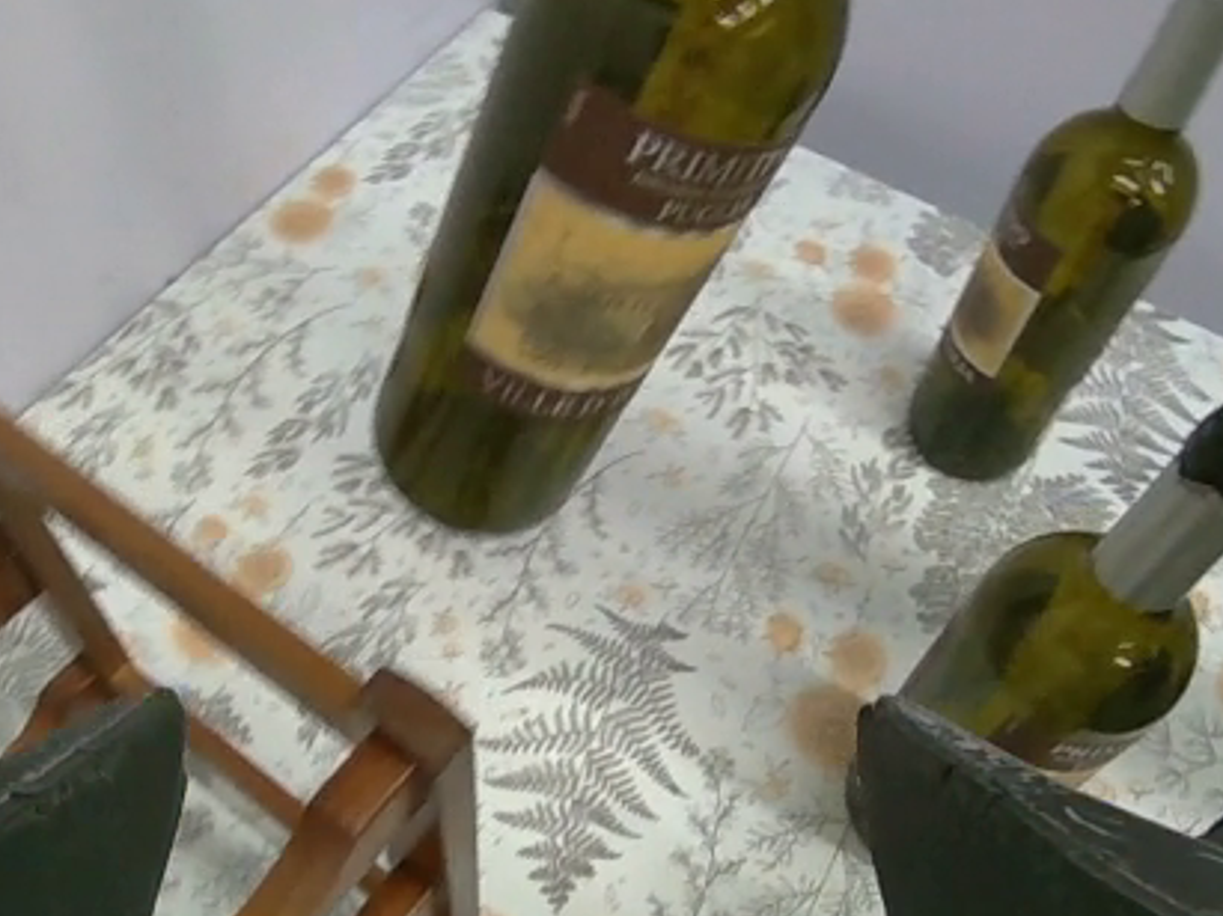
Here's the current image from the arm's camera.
* **the tan label seen at <632, 206> width across:** 2.0 inches
* **dist the tan label seen at <632, 206> to the wine bottle seen at <673, 49>:** 1.4 inches
